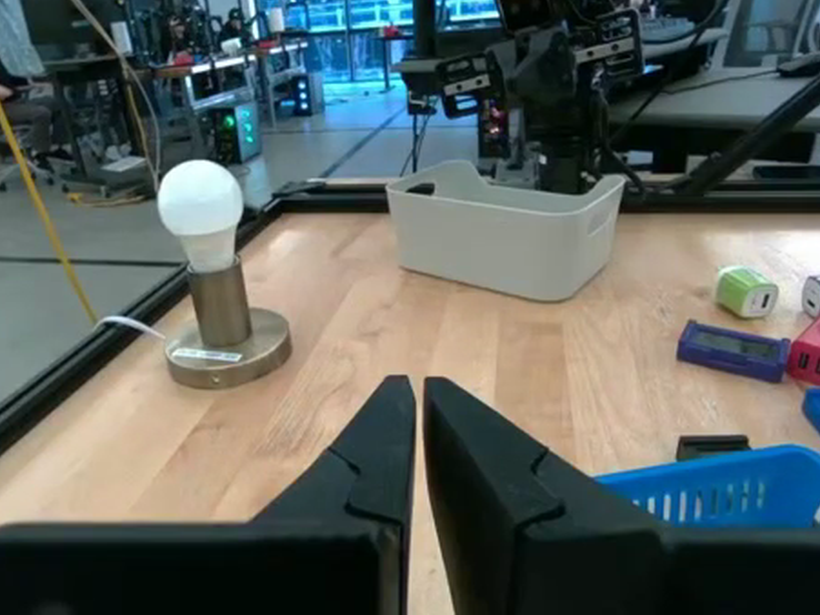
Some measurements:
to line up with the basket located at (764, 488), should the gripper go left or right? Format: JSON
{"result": "right"}
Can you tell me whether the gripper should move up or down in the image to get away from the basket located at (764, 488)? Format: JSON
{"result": "up"}
